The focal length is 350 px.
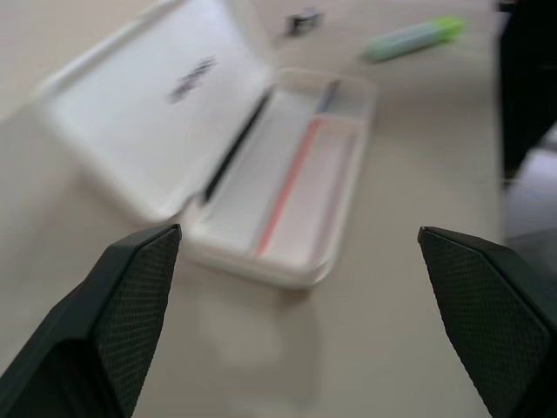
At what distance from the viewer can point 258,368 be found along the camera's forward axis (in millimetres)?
153

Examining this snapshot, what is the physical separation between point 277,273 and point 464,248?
0.109m

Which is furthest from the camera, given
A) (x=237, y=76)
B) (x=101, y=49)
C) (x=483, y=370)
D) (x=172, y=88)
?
(x=237, y=76)

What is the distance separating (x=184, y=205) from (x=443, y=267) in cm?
13.9

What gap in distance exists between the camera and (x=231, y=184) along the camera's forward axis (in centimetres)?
21.6

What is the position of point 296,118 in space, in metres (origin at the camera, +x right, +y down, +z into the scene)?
(0.013, -0.069, 0.260)

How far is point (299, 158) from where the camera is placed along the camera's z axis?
23.2 centimetres

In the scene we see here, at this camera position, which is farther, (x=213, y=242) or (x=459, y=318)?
(x=213, y=242)

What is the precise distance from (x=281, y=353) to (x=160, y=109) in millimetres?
141

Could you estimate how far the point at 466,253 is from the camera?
78mm

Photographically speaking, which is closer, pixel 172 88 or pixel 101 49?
pixel 101 49

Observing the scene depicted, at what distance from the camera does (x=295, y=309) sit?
16.9cm

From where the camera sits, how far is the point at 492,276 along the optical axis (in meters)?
0.069

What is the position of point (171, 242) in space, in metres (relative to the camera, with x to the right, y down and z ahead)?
(-0.029, 0.009, 0.095)

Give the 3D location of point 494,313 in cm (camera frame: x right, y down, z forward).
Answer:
(4.3, 2.1, 6.8)

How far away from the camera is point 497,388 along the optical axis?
0.221 feet

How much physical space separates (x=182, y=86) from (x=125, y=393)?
6.92 inches

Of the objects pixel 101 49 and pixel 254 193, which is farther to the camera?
pixel 254 193

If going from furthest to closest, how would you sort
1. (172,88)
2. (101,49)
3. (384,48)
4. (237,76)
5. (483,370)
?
(384,48) > (237,76) > (172,88) > (101,49) > (483,370)

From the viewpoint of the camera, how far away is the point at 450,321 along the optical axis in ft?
0.278

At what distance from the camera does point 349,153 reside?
0.231m

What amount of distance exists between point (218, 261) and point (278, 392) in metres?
0.071
